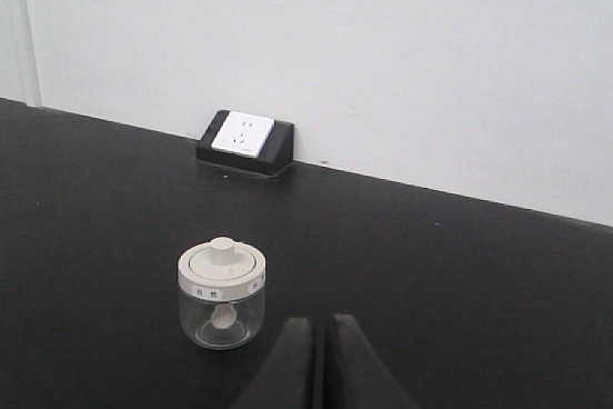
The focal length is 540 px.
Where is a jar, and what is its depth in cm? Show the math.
Position in the image: (220, 271)
Edges: (221, 237), (221, 349)
Size in the image = 349 - 237 = 112 px
Physical size ~ 10.5 cm
Depth = focal length * physical size / size in the image = 540 * 10.5 / 112 = 50.6 cm
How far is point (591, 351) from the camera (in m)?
0.561
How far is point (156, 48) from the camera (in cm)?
98.2
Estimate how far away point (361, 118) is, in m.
0.901
